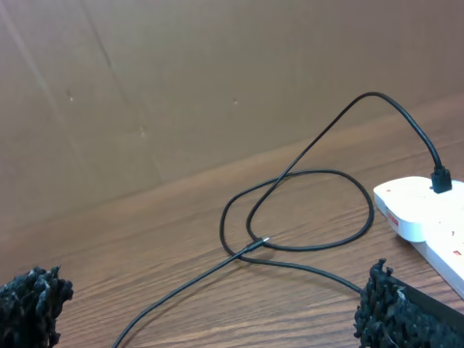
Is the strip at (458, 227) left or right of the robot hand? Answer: In the photo, the strip at (458, 227) is found to the right of the gripper.
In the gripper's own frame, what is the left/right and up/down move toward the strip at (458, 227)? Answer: The sideways and vertical offset from the gripper's axis to the strip at (458, 227) is 21.5 cm right and 8.6 cm down.
